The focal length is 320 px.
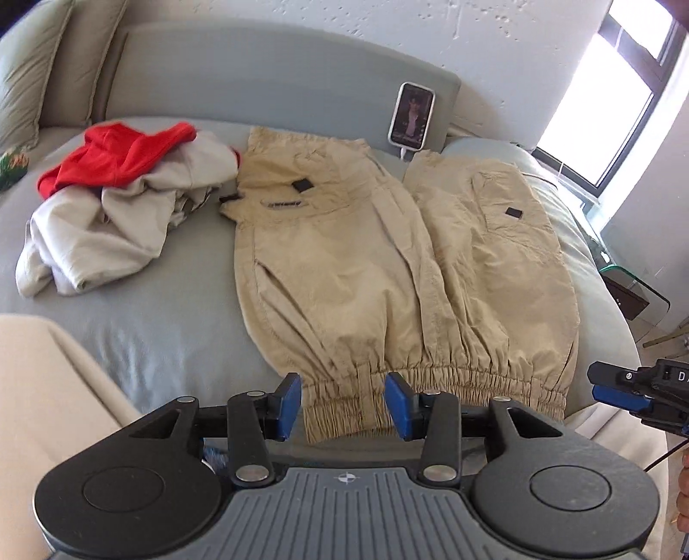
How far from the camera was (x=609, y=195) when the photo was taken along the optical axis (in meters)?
0.949

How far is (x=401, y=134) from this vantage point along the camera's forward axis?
2.110ft

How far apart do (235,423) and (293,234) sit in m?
0.295

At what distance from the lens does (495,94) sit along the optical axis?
27.48 inches

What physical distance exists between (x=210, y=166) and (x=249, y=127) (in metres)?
0.348

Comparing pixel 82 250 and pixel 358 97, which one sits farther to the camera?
pixel 358 97

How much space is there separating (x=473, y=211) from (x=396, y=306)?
11.76 inches

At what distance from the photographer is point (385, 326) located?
27.2 centimetres

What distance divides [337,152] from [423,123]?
0.769 ft

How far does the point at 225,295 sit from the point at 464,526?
10.92 inches

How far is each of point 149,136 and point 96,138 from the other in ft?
0.552

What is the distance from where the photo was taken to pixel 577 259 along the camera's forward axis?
1.398 feet

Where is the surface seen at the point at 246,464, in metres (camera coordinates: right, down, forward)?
(-0.023, 0.036, 0.062)

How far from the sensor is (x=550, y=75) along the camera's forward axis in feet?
2.000

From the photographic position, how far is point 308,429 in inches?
9.37

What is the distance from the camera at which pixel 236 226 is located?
357mm

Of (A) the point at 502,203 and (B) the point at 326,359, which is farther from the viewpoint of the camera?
(A) the point at 502,203

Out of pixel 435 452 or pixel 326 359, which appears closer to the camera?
pixel 435 452

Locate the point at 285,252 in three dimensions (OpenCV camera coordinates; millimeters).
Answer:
(-64, -51, 314)

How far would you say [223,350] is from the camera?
24.7 centimetres

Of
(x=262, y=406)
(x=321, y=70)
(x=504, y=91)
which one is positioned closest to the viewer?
(x=262, y=406)

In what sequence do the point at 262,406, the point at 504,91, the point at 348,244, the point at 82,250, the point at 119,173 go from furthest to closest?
the point at 504,91
the point at 348,244
the point at 119,173
the point at 82,250
the point at 262,406

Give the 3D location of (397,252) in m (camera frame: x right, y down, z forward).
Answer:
(0.056, -0.058, 0.364)
